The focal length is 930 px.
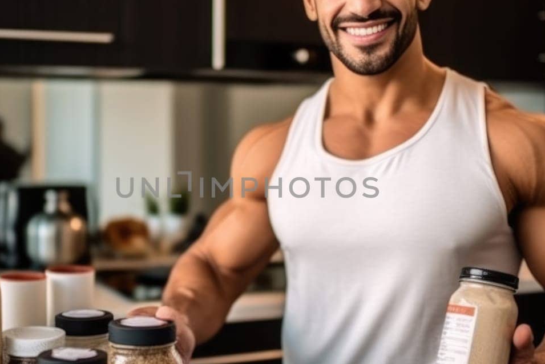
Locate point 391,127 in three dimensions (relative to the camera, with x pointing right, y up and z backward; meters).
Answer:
(0.20, 0.09, -1.52)

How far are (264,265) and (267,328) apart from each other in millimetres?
517

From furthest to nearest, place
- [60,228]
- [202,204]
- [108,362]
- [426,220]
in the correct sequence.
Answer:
[202,204] > [60,228] > [426,220] > [108,362]

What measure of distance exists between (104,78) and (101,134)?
0.16m

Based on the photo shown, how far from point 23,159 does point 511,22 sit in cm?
150

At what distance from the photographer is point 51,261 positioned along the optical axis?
2403 millimetres

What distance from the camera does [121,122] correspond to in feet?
8.96

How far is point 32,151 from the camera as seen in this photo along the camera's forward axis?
262 cm

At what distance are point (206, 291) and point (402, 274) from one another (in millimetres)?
345

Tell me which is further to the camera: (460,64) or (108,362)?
(460,64)

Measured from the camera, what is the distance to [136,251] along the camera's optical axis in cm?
271

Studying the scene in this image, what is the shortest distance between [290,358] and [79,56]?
42.6 inches

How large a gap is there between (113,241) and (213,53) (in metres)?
0.65

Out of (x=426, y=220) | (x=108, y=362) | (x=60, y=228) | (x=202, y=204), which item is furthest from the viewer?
(x=202, y=204)

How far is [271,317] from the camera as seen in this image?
7.16ft

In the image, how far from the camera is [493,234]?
1.42 metres

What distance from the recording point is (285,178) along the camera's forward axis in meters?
1.55

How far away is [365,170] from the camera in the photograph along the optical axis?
1.46 m

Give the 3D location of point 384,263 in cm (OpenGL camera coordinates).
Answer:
(17, -12, -142)

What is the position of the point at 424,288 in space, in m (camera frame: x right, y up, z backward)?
(0.23, -0.16, -1.41)

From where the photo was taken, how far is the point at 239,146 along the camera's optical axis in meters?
1.70

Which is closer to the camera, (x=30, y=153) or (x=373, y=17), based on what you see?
(x=373, y=17)

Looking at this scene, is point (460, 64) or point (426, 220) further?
point (460, 64)
